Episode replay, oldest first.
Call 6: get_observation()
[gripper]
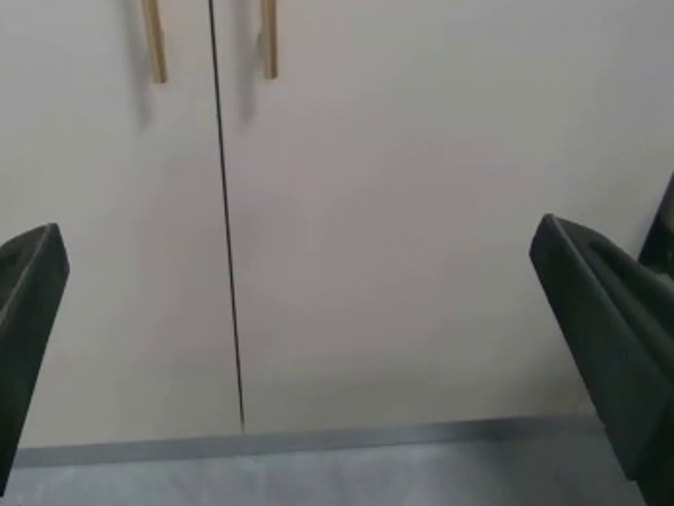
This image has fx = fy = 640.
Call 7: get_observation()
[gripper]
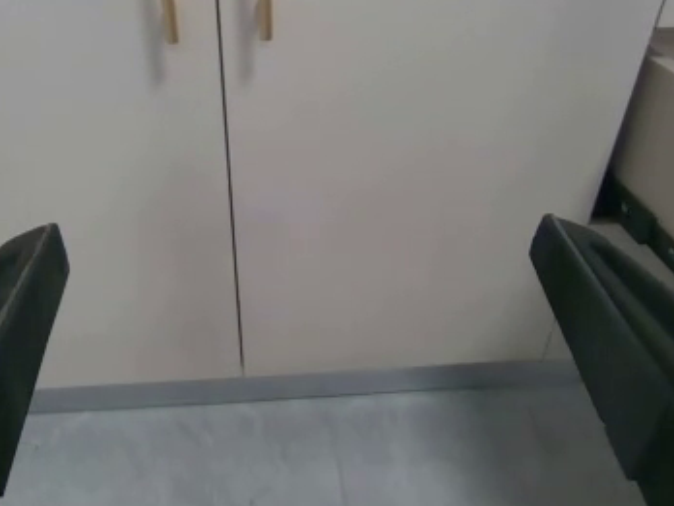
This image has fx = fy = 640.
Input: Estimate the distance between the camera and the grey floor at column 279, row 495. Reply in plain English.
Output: The distance from the camera to the grey floor at column 279, row 495 is 0.859 m.
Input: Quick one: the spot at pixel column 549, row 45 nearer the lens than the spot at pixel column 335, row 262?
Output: Yes
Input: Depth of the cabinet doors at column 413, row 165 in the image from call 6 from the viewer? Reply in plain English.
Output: The estimated depth of the cabinet doors at column 413, row 165 in the image from call 6 from the camera is 0.578 m.
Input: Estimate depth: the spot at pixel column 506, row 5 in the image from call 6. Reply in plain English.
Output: The spot at pixel column 506, row 5 in the image from call 6 has a depth from the camera of 0.503 m.
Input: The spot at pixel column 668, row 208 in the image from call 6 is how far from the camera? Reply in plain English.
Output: From where the picture was taken, the spot at pixel column 668, row 208 in the image from call 6 is about 0.665 m away.
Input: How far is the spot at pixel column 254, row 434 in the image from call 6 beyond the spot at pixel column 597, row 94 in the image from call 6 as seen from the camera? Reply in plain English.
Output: The camera's distance to the spot at pixel column 254, row 434 in the image from call 6 is greater than its distance to the spot at pixel column 597, row 94 in the image from call 6 by 0.305 m.
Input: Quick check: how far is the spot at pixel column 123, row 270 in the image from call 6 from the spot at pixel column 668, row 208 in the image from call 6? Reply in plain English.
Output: The distance from the spot at pixel column 123, row 270 in the image from call 6 to the spot at pixel column 668, row 208 in the image from call 6 is 0.544 m.
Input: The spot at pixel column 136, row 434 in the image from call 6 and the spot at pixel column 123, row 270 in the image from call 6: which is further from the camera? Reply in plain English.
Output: Ranking the spot at pixel column 136, row 434 in the image from call 6 and the spot at pixel column 123, row 270 in the image from call 6 by depth, the farther comes out as the spot at pixel column 136, row 434 in the image from call 6.
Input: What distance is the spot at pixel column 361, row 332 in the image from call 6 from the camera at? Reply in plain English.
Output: The distance from the camera to the spot at pixel column 361, row 332 in the image from call 6 is 0.707 m.
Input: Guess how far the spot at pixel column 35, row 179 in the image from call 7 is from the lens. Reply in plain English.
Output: The distance between the lens and the spot at pixel column 35, row 179 in the image from call 7 is 0.625 m.
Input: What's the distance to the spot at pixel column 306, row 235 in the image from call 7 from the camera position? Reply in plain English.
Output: In camera coordinates, the spot at pixel column 306, row 235 in the image from call 7 has a depth of 0.741 m.
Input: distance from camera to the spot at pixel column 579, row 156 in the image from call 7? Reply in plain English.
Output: The spot at pixel column 579, row 156 in the image from call 7 appears at a camera distance of 0.739 m.
